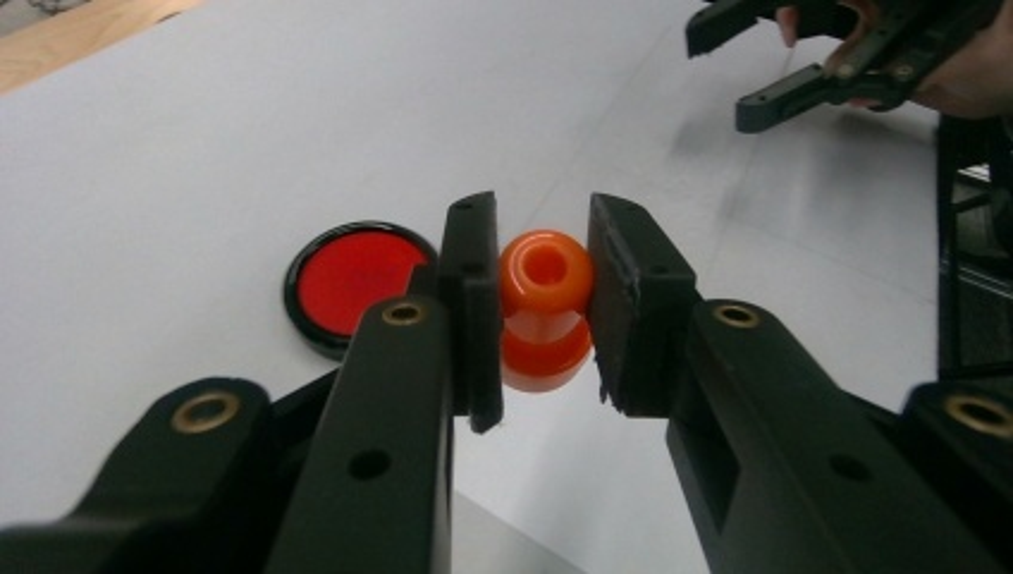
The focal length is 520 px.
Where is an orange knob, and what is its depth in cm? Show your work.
Location: (545, 273)
Endpoints: (545, 230), (545, 391)
Size in the image = 391 − 230 = 161 px
Physical size ≈ 3.6 cm
Depth = focal length × physical size ÷ size in the image = 520 × 3.6 ÷ 161 = 11.6 cm
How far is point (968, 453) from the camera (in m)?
0.056
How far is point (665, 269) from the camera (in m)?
0.084
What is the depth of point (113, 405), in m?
0.193
